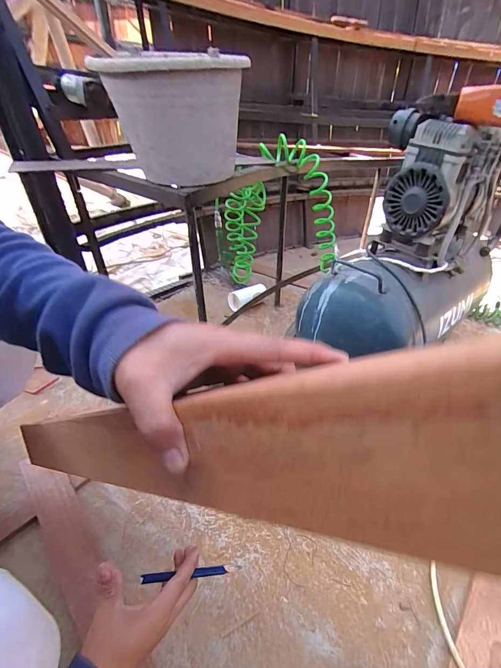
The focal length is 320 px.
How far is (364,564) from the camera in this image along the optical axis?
20.15 inches

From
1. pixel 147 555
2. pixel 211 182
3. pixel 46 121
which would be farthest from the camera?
pixel 46 121

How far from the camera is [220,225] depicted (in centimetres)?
123.7

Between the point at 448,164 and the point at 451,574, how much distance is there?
2.393ft

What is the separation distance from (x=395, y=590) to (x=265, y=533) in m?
0.25

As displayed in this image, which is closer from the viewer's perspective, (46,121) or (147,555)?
(147,555)

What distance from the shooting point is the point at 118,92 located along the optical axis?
0.65m

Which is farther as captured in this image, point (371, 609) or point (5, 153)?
point (5, 153)

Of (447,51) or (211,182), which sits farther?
(447,51)

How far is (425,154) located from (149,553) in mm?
863

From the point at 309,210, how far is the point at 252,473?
1.68 m

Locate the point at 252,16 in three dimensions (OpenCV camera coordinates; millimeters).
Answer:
(25, -1044, 1262)

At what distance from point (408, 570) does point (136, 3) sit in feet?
5.31

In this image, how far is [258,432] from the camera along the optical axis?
5.65 inches

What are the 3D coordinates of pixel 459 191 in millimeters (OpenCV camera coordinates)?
(408, -265, 630)

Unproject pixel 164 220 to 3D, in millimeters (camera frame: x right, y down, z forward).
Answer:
(-291, -377, 1253)

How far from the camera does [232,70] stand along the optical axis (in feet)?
2.11

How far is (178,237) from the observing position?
188.6 cm

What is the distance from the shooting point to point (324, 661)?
1.346 ft

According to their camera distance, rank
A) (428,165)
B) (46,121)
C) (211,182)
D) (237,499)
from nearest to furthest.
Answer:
(237,499)
(428,165)
(211,182)
(46,121)

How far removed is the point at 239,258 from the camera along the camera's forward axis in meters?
1.27

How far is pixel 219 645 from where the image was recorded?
43.0 centimetres

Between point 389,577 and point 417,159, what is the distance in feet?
2.48
